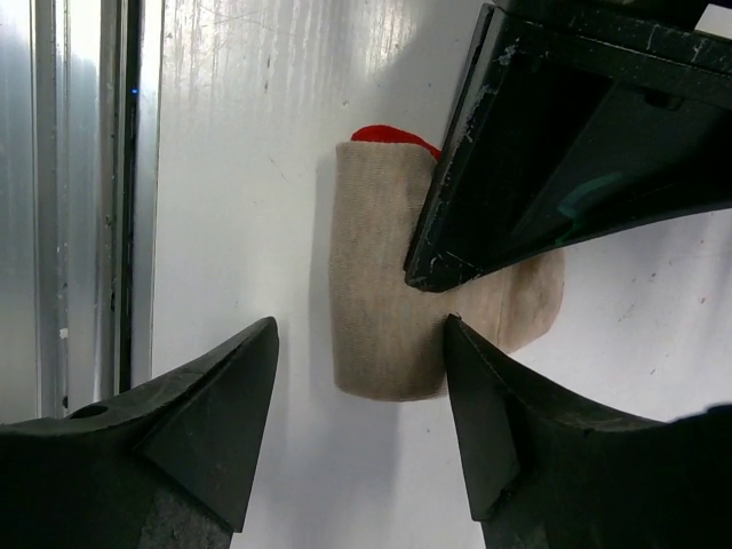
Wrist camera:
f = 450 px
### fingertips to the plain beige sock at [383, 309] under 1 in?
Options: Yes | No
Yes

